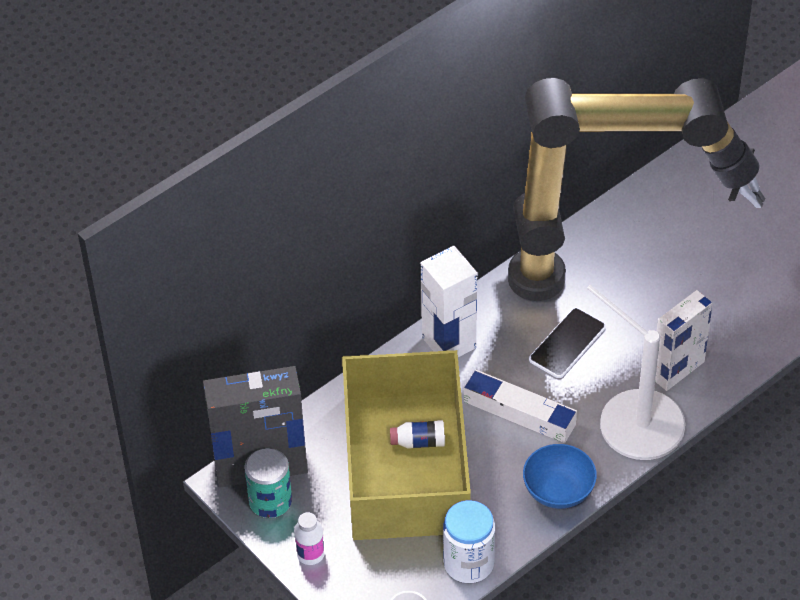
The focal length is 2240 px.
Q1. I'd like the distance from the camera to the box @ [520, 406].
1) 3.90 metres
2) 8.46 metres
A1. 1) 3.90 metres

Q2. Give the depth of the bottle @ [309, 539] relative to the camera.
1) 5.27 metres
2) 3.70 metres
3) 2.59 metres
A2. 2) 3.70 metres

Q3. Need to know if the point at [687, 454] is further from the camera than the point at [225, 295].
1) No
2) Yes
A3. 2) Yes

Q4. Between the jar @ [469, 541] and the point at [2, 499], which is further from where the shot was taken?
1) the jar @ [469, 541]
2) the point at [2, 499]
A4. 2) the point at [2, 499]

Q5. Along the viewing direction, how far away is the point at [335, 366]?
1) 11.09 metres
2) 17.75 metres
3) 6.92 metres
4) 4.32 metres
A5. 4) 4.32 metres

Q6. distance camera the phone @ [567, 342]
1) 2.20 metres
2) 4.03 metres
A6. 2) 4.03 metres

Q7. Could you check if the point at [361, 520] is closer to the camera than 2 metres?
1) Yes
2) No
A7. 2) No

